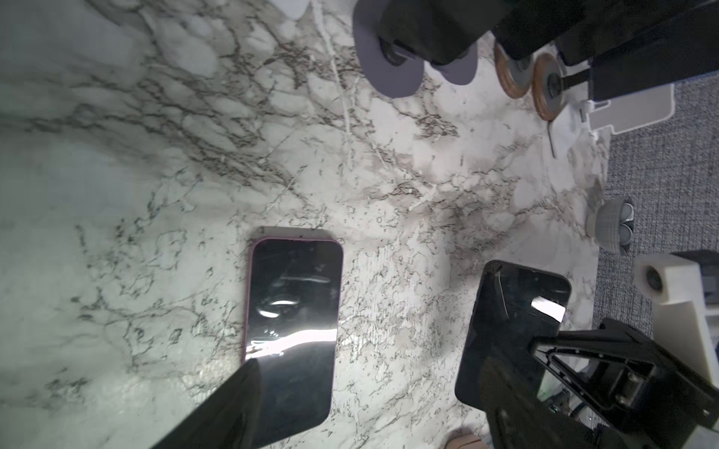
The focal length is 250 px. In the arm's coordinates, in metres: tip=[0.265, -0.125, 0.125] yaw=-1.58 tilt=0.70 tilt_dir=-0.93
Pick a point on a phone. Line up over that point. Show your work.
Phone: pixel (296, 267)
Spot straight below the gripper: (283, 297)
Error right in the picture ≈ 0.009 m
Error up in the picture ≈ 0.019 m
Picture right, in the arm's axes = (cos(yaw), sin(yaw)) = (cos(-1.58), sin(-1.58)) = (-0.009, -1.000)
Picture up, in the arm's axes = (-sin(yaw), cos(yaw)) = (1.000, -0.009)
Move = error right * picture right + error up * picture up = 0.009 * (-0.009, -1.000) + 0.019 * (1.000, -0.009) = (0.019, -0.009) m
Target = tip + move = (0.265, -0.125) + (0.019, -0.009) = (0.284, -0.134) m
Distance to move = sqrt(0.019^2 + (-0.009)^2) = 0.021 m
Lined up before moving (within 0.02 m)? 0.021 >= 0.02, so no
